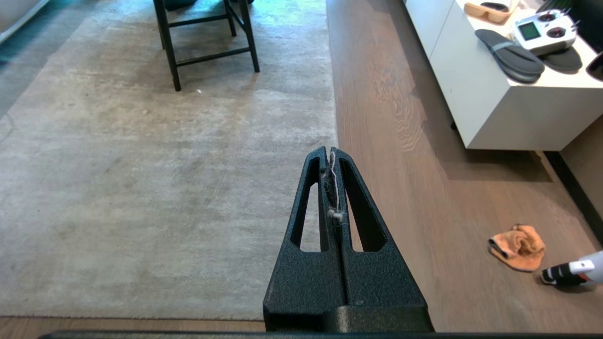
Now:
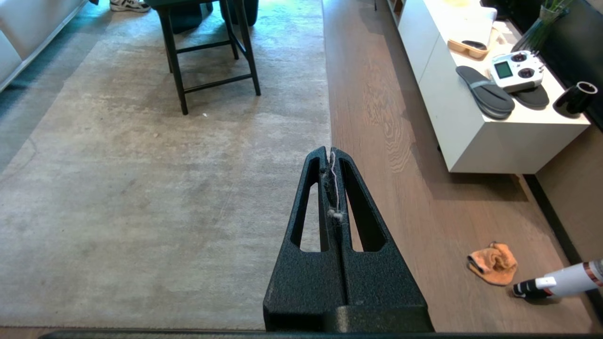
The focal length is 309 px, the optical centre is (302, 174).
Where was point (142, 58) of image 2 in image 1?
[133, 35]
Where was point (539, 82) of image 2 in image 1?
[571, 42]
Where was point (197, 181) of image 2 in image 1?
[189, 159]
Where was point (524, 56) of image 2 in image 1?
[552, 16]
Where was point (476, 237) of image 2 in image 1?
[497, 219]
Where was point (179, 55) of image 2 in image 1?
[172, 30]
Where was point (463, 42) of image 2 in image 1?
[482, 5]
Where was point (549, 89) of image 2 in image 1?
[581, 52]
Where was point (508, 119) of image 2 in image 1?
[536, 83]
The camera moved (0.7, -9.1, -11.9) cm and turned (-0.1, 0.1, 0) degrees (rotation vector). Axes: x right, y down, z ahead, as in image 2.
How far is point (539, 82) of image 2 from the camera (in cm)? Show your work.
In image 1: (571, 42)
Lens distortion: small
Without the rotation = (571, 42) rotated by (0.1, -0.1, 0) degrees = (570, 42)
Parallax in y = 42 - 82 = -40 px
Pixels from centre = 42 - 174 = -132 px
Depth = (focal length * move down - pixels from centre * move ahead) / parallax = (309 * (-9.1) - (-132) * (-11.9)) / (-40) = (-2811.9 - 1570.8) / (-40) = -4382.7 / (-40) = 109.6 cm
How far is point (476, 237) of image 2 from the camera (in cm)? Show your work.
In image 1: (497, 219)
Lens distortion: small
Without the rotation = (497, 219) rotated by (0.1, -0.1, 0) degrees = (496, 218)
Parallax in x = 496 - 476 = 20 px
Pixels from centre = 496 - 302 = 194 px
Depth = (focal length * move right - pixels from centre * move ahead) / parallax = (309 * 0.7 - 194 * (-11.9)) / 20 = (216.3 - (-2308.6)) / 20 = 2524.9 / 20 = 126.2 cm
